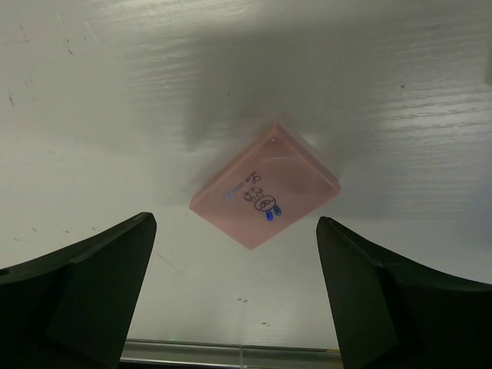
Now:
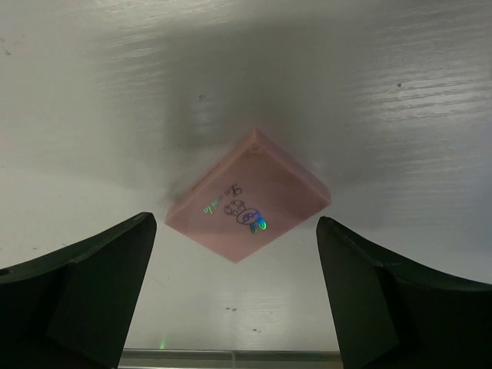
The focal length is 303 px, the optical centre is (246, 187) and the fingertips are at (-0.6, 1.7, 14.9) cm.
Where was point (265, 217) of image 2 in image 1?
[280, 205]
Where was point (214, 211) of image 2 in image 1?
[234, 196]
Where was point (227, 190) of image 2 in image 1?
[247, 177]
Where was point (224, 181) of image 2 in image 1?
[245, 168]
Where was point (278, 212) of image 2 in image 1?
[292, 200]
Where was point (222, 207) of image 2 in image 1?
[242, 194]
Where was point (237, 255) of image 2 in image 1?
[252, 242]
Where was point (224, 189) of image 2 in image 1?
[245, 176]
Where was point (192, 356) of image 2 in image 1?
[201, 350]
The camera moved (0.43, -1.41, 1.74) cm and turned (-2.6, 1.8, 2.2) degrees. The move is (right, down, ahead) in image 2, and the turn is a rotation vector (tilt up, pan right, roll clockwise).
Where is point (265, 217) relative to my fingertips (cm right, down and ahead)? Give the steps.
Same point in image 1: (280, 205)
Lens distortion: small
Corrected for the turn = (280, 205) rotated by (2.6, -1.8, -2.2) degrees = (271, 190)
Shift in y = 190 − 217 = -27 px
Pixels from centre = 190 − 187 = 3 px
Depth = (focal length × move down − pixels from centre × move ahead) / shift = (303 × (-1.41) − 3 × 1.74) / (-27) = (-427.23 − 5.22) / (-27) = -432.45 / (-27) = 16.0 cm
Right of the camera = (x − centre x) × depth / focal length = (265 − 246) × 16.0 / 303 = 1.0 cm
Down from the camera = (y − centre y) × depth / focal length = (217 − 187) × 16.0 / 303 = 1.6 cm
Offset = (right, down, depth) − fingertips = (1.0, 1.6, 16.0) − (-0.6, 1.7, 14.9) = (1.6, -0.1, 1.1) cm
Between the fingers? maybe
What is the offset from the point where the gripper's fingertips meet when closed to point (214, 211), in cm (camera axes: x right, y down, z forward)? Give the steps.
Same point in image 1: (234, 196)
Lens distortion: small
Corrected for the turn = (234, 196) rotated by (2.6, -1.8, -2.2) degrees = (225, 183)
Shift in y = 183 − 211 = -28 px
Pixels from centre = 183 − 187 = -4 px
Depth = (focal length × move down − pixels from centre × move ahead) / shift = (303 × (-1.41) − (-4) × 1.74) / (-28) = (-427.23 − (-6.96)) / (-28) = -420.27 / (-28) = 15.0 cm
Right of the camera = (x − centre x) × depth / focal length = (214 − 246) × 15.0 / 303 = -1.6 cm
Down from the camera = (y − centre y) × depth / focal length = (211 − 187) × 15.0 / 303 = 1.2 cm
Offset = (right, down, depth) − fingertips = (-1.6, 1.2, 15.0) − (-0.6, 1.7, 14.9) = (-1.0, -0.5, 0.1) cm
Between the fingers? yes
